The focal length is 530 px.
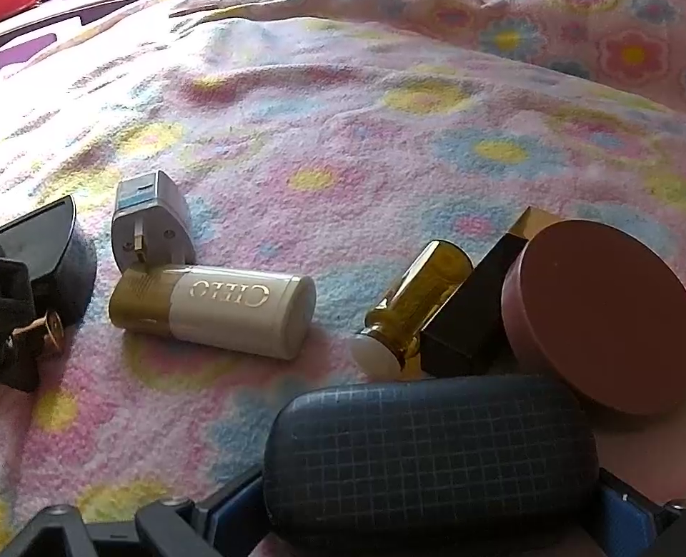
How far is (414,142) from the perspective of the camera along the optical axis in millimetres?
270

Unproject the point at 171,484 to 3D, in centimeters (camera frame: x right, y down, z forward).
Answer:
(-5.4, 6.0, 14.8)

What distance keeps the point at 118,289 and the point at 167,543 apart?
14.1 cm

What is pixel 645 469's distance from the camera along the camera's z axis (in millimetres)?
130

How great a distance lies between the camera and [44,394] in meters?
0.182

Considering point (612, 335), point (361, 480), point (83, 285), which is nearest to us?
point (361, 480)

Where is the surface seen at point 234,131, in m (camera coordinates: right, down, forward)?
(-0.067, -0.090, 0.313)

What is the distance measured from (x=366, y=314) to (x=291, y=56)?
323 millimetres

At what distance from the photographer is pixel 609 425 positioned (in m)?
0.141

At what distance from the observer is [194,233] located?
0.240 meters

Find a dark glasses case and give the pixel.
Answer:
(431,445)

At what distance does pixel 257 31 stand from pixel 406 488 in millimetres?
499

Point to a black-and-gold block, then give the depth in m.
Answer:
(469,313), 0.157 m

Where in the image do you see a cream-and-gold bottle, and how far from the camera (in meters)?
(213, 307), 0.177 meters

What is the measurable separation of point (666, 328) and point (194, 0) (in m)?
0.801

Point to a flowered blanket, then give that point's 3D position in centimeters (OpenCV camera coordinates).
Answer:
(419, 109), at (4.2, -9.9, 30.0)

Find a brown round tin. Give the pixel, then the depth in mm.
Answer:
(604, 331), 141 mm

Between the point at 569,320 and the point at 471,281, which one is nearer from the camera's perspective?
the point at 569,320

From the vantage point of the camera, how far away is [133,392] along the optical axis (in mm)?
177

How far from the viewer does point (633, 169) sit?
24.7 cm

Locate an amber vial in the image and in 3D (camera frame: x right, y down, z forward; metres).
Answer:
(416,300), at (0.023, 0.007, 0.165)

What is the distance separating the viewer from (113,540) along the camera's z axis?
81 mm

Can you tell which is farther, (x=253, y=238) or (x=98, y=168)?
(x=98, y=168)
